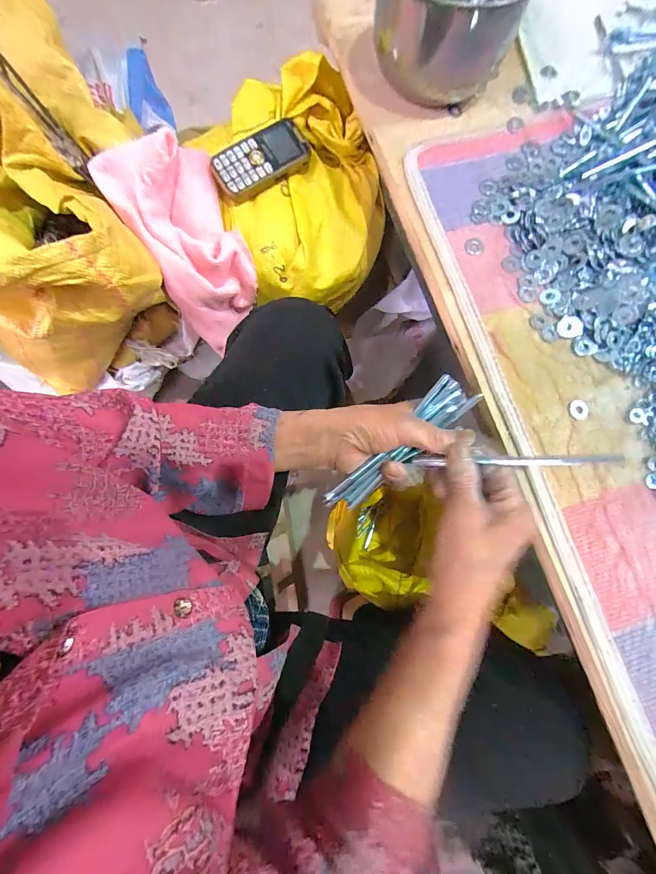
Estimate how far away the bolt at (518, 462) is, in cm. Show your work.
Opposite edges: (411, 460), (625, 460)
Actual size ≈ 16.9 cm
Size in pixels = 625 - 411 = 214 px
Focal length ≈ 320 px
Depth = focal length · actual size / size in pixels = 320 · 16.9 / 214 = 25.3 cm
